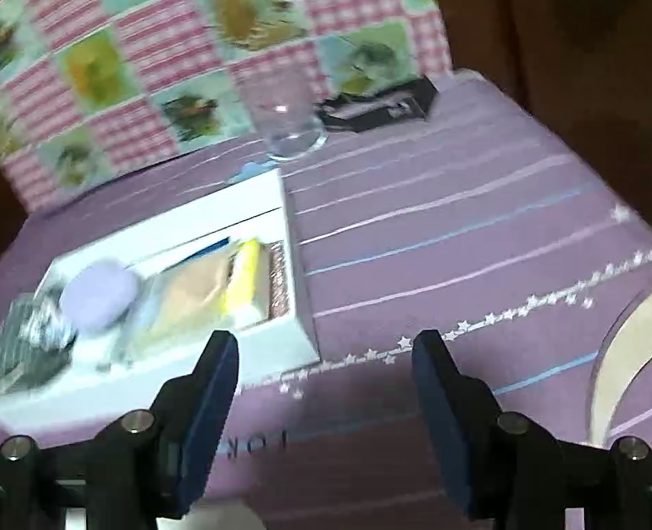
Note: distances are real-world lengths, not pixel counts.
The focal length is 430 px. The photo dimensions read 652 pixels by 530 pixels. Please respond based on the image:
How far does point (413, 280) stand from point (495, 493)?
207 mm

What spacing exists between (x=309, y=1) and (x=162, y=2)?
0.19m

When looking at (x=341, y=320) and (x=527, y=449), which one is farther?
(x=341, y=320)

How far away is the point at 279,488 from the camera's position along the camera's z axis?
0.19m

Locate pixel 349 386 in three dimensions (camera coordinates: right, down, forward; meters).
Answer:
(0.012, 0.065, 0.223)

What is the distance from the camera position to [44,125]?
21.87 inches

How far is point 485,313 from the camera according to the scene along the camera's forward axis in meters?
0.23

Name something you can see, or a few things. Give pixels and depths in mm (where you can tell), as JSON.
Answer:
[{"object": "white box", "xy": [289, 339], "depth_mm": 225}, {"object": "black clip", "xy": [376, 105]}, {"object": "glass", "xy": [286, 122]}, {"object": "yellow-edged pack", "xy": [218, 293], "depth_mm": 237}, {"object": "plaid pouch", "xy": [27, 345], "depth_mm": 265}]

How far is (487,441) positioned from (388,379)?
0.482 feet

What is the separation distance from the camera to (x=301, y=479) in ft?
0.62

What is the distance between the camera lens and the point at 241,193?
1.239 ft

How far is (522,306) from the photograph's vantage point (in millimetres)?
220

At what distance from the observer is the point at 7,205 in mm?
670

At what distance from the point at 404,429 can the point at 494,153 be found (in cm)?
25.8

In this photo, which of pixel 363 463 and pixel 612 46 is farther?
pixel 612 46

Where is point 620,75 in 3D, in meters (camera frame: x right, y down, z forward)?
(0.477, -0.293, 0.516)

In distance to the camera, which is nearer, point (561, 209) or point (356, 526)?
point (356, 526)

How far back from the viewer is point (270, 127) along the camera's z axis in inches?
17.51
